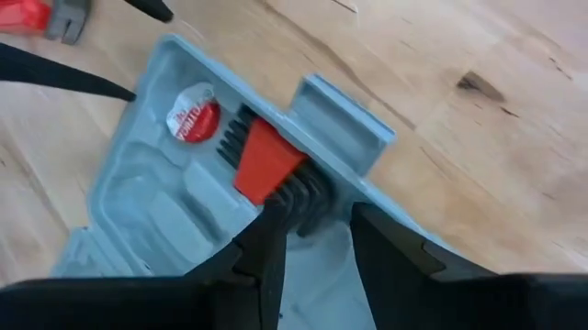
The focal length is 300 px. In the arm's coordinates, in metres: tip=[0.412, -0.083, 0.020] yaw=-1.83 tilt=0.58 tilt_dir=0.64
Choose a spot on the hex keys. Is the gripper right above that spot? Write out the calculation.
Hex keys: at (302, 196)
Where the gripper would land: (344, 208)
Offset right in the picture: about -0.015 m
Offset up in the picture: about 0.005 m
Picture right, in the arm's axes = (cos(yaw), sin(yaw)) = (cos(-1.83), sin(-1.83)) = (-0.256, -0.967)
Picture up, in the arm's axes = (-sin(yaw), cos(yaw)) = (0.967, -0.256)
Move = offset right * picture right + offset up * picture up = -0.015 * (-0.256, -0.967) + 0.005 * (0.967, -0.256) = (0.009, 0.013) m
Target = tip + move = (0.412, -0.083) + (0.009, 0.013) = (0.421, -0.070) m
Length of the move = sqrt(0.009^2 + 0.013^2) = 0.016 m
Lined up (within 0.02 m)? 0.016 < 0.02, so yes
